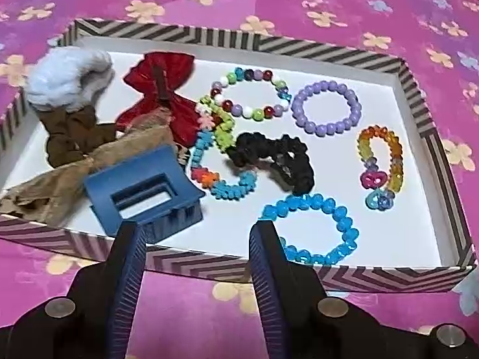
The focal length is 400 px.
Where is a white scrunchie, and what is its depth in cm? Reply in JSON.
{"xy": [70, 76], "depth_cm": 28.6}
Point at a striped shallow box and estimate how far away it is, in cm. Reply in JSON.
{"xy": [88, 245], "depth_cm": 21.4}
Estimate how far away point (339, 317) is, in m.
0.074
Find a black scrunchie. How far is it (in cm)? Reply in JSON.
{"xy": [286, 155], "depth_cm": 27.3}
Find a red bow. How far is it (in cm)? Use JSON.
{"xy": [160, 73], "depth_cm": 33.8}
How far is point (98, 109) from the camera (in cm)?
33.0
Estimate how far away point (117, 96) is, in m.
0.344
